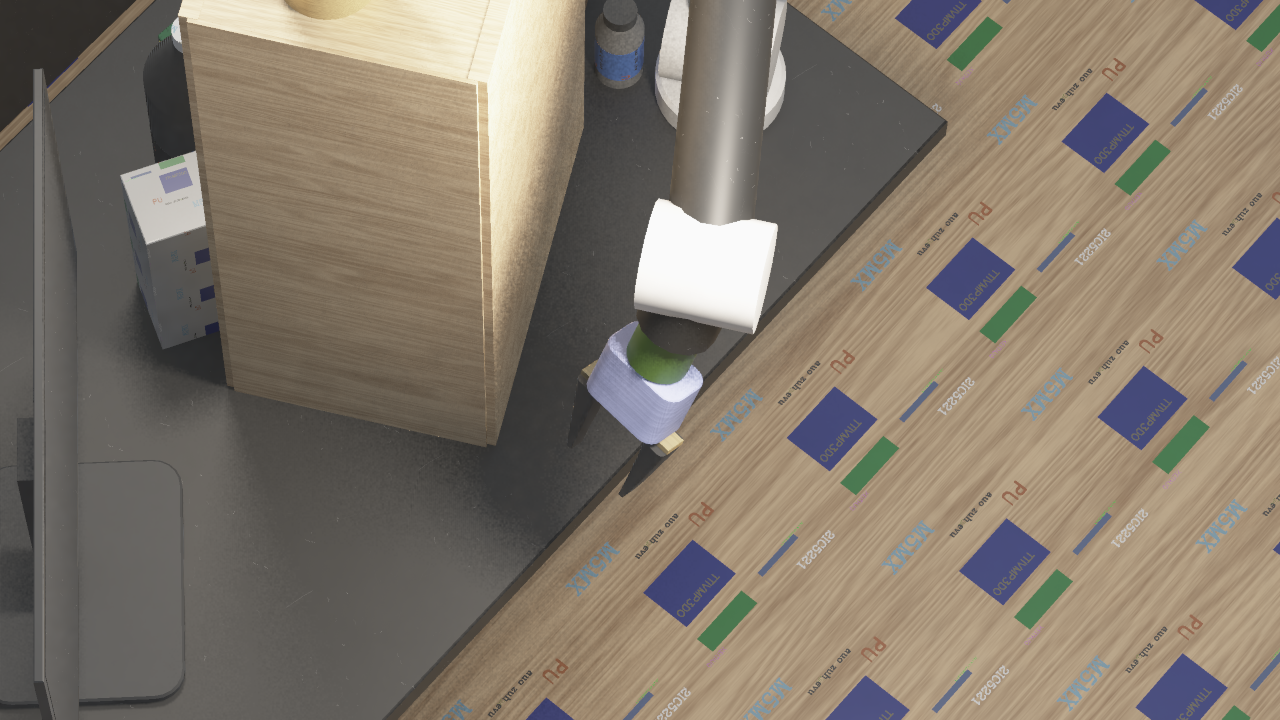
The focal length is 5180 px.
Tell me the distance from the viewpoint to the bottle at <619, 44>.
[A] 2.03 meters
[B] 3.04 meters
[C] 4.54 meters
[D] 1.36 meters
C
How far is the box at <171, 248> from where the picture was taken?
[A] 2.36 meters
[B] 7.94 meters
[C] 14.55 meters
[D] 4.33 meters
D
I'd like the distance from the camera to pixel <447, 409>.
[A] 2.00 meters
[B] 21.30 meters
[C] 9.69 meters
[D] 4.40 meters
D
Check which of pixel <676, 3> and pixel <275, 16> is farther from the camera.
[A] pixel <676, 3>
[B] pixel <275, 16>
A
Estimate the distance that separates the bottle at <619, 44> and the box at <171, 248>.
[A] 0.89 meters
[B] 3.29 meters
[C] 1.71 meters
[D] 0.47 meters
D
